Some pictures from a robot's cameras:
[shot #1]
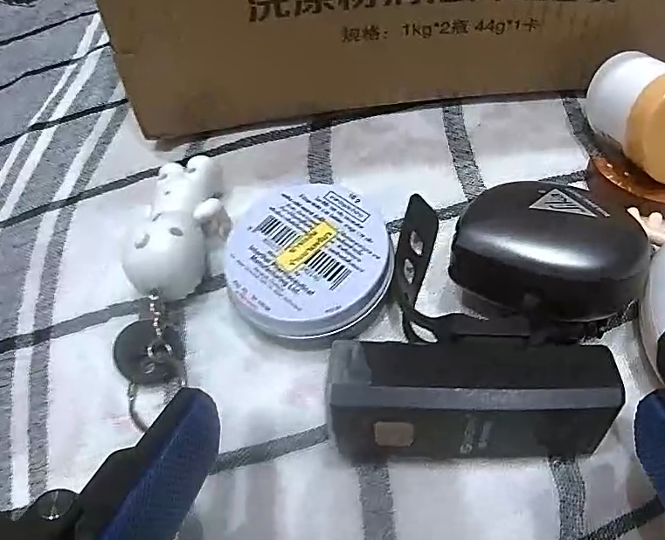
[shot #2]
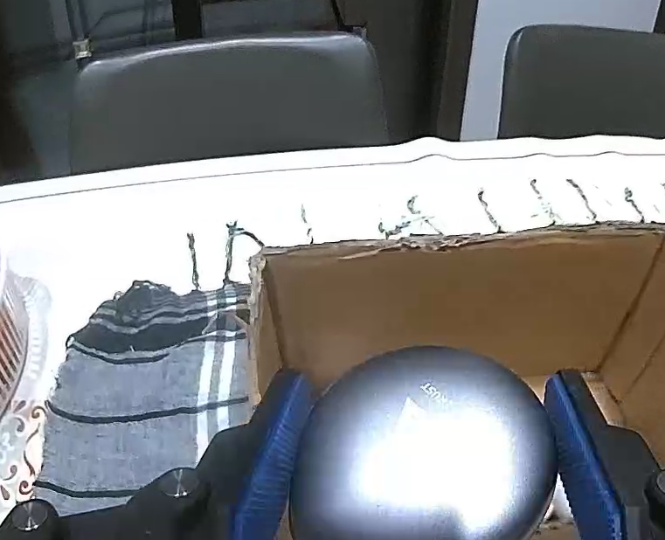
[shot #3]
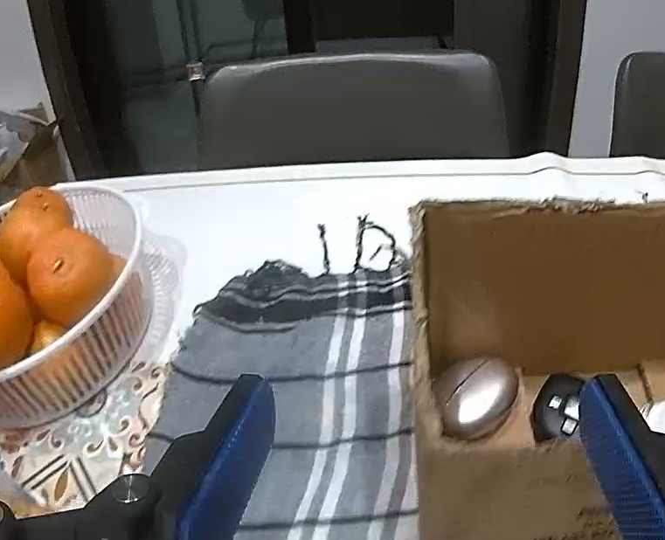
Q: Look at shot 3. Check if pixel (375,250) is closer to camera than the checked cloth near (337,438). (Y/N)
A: N.
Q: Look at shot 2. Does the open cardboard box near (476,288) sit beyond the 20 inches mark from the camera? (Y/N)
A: N.
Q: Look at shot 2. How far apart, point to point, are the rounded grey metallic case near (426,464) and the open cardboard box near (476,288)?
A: 8 inches.
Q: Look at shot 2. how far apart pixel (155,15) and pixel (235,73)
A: 38 inches.
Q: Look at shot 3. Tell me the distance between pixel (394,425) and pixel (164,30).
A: 57 inches.
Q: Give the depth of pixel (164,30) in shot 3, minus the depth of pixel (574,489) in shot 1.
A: 51 inches.
